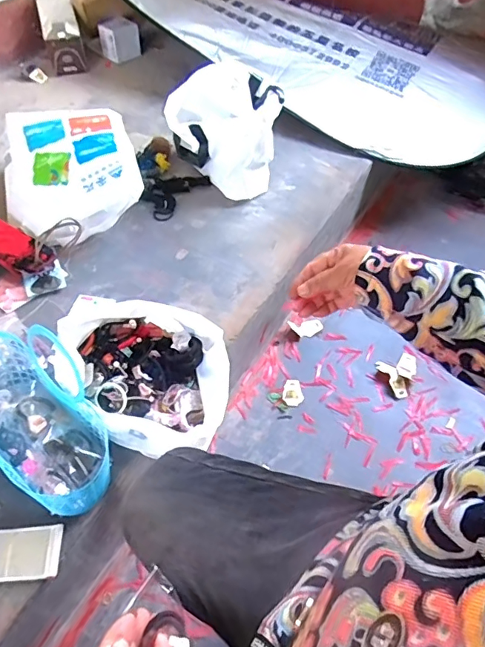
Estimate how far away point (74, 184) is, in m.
0.981
